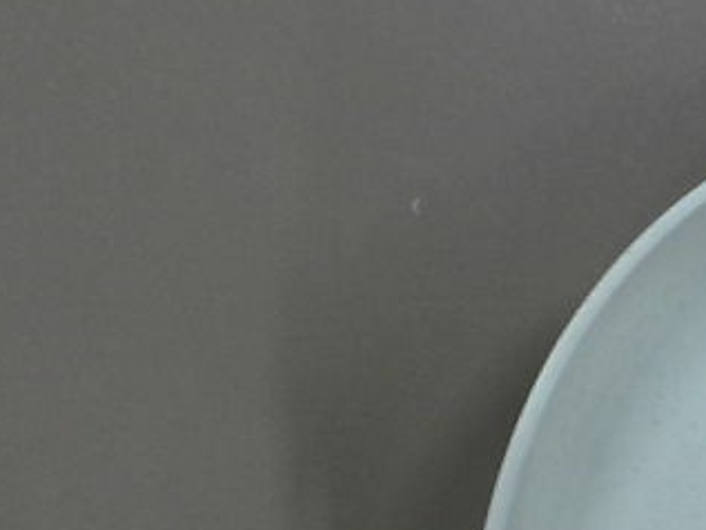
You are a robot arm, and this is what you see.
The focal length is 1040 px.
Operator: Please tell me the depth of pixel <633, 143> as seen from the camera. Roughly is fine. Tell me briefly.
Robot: Maybe 21 centimeters.
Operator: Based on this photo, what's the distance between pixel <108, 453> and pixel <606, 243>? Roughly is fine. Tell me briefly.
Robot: Approximately 10 centimeters.
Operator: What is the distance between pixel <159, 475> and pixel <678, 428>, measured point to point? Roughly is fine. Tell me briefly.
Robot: roughly 10 centimeters
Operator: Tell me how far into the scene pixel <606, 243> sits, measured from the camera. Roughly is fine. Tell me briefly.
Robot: Depth: 21 centimeters.
